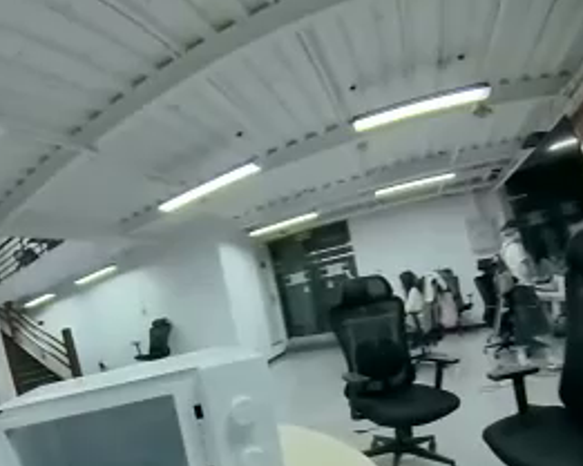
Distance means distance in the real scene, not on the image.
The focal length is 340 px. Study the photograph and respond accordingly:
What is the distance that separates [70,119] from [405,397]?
3.093 meters

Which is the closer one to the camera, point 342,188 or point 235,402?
point 235,402

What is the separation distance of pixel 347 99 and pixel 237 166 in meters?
1.256

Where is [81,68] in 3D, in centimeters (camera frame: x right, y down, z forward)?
(-127.0, -122.3, 206.8)

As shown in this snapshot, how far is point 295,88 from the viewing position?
10.717ft

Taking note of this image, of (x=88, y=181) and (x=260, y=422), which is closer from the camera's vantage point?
(x=260, y=422)

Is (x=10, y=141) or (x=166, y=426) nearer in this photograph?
(x=166, y=426)

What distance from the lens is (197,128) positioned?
3343 millimetres

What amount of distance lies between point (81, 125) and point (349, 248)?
415.4 cm

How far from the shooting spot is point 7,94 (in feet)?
6.182

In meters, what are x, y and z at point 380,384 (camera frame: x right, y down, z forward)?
(0.589, 0.871, 1.993)

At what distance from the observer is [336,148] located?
4.263m

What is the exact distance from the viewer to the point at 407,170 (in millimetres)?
5363

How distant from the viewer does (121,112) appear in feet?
8.238

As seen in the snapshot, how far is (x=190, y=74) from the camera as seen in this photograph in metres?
2.361

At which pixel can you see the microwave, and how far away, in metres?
(132, 442), 0.577 metres

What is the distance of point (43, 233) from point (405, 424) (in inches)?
163.28

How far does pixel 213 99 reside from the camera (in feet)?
9.877
